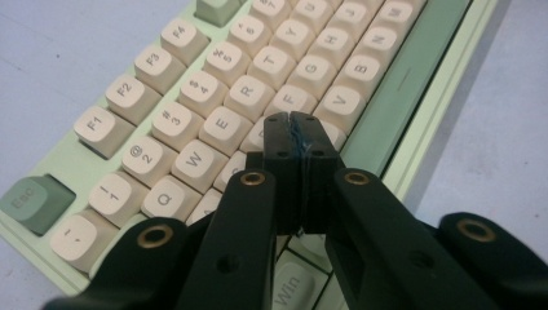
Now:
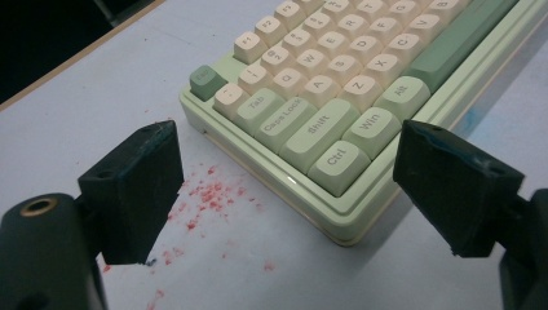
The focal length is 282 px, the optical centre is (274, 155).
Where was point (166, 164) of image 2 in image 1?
on the gripper
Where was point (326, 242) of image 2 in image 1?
out of view
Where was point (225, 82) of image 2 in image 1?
[71, 195]
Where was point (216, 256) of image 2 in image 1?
out of view
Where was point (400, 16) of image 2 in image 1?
[310, 84]
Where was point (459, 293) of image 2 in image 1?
out of view
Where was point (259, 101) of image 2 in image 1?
hidden
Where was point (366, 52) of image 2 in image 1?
hidden
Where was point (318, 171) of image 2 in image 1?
out of view
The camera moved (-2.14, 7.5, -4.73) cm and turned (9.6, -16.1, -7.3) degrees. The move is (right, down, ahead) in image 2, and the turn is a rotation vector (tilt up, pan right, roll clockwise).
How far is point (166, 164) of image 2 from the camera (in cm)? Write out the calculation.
Same point in image 1: it moves with the camera, so can't triangulate
Depth ≈ 9.0 cm
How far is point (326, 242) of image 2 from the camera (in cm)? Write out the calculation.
Same point in image 1: out of view, so can't triangulate
Depth ≈ 12.8 cm
